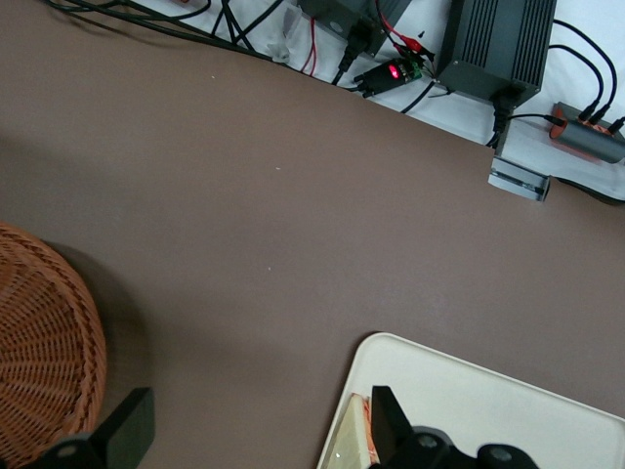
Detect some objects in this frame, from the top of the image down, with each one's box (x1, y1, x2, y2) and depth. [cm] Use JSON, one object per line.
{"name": "black power supply", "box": [437, 0, 557, 148], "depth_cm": 45.2}
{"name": "black power supply", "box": [354, 59, 422, 98], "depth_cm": 46.2}
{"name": "silver metal bracket", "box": [488, 156, 550, 201], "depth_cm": 49.2}
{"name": "brown wicker basket", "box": [0, 223, 106, 469], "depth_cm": 38.2}
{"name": "white plastic tray", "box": [317, 333, 625, 469], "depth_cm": 44.9}

